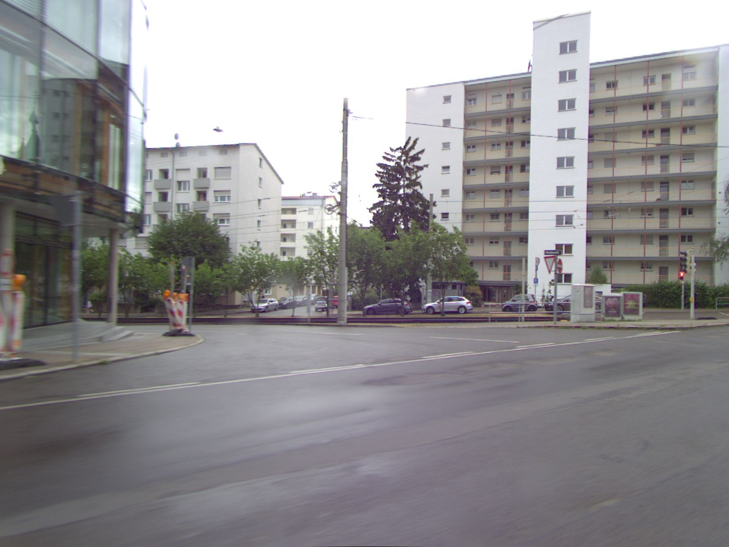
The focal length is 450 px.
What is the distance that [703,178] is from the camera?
46177 mm

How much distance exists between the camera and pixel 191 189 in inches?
2211

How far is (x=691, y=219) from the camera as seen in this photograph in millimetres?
46464

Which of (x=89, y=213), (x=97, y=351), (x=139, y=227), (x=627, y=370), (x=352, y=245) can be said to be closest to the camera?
(x=627, y=370)

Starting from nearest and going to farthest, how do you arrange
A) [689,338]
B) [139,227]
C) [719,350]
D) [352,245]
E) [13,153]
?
[719,350] < [13,153] < [689,338] < [139,227] < [352,245]

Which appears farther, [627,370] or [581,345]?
[581,345]

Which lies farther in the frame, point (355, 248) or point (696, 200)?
point (696, 200)

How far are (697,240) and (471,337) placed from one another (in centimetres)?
4705

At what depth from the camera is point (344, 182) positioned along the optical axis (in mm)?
24297

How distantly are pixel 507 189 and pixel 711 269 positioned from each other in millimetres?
21986

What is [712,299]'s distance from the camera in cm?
3630

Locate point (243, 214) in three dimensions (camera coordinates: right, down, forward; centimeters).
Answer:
(-1519, -716, 5660)

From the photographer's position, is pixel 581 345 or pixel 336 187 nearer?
pixel 581 345

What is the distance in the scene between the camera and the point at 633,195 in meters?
48.5

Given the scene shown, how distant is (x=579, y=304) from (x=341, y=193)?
42.1 feet

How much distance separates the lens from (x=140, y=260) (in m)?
40.1

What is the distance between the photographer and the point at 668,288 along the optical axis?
37136 millimetres

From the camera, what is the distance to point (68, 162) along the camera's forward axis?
558 inches

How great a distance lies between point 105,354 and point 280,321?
53.7 feet

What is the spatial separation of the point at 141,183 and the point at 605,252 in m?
47.8

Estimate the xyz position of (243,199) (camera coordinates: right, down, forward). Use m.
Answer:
(-15.18, -8.95, 56.58)

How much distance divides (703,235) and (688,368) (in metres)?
49.1

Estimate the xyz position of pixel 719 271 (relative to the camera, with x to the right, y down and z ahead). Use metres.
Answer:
(35.27, -0.22, 44.09)
